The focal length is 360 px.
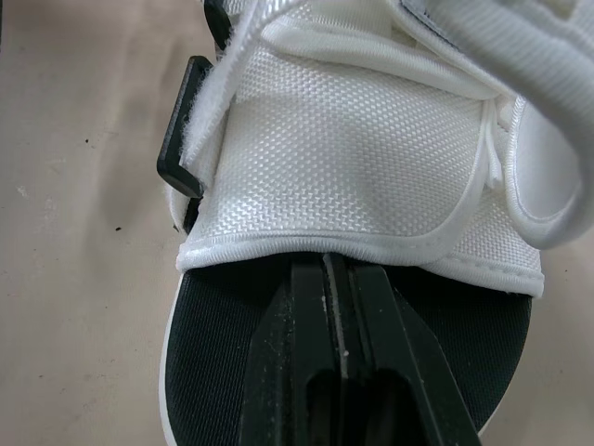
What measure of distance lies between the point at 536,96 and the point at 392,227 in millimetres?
38

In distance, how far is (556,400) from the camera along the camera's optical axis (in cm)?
10.2

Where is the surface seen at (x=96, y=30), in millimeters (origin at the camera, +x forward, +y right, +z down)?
(174, -98, -94)

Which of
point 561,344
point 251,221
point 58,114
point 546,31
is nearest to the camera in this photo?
point 546,31

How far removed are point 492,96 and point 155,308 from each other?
11.7 centimetres

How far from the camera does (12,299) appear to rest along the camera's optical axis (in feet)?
0.338

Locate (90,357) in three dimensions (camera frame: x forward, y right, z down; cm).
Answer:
(9.7, -5.6, 3.6)

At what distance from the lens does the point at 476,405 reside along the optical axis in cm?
9.3

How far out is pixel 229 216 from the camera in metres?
0.084

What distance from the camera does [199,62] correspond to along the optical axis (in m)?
0.090

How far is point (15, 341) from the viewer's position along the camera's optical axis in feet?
0.320

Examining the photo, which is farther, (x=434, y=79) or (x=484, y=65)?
(x=434, y=79)

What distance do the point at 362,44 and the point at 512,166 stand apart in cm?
5.1

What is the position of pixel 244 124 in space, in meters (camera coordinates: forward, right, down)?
(0.086, -0.013, -0.024)

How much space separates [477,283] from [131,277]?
101mm

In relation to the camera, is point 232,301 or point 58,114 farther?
point 58,114

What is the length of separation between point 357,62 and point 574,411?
11.3 cm

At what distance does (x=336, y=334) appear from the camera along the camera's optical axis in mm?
61

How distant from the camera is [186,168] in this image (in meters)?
0.081

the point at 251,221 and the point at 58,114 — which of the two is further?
the point at 58,114

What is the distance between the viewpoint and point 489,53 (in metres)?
0.065

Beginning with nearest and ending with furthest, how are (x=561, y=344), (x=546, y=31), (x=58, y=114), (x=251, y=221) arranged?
(x=546, y=31) < (x=251, y=221) < (x=561, y=344) < (x=58, y=114)

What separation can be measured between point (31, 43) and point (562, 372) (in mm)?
243
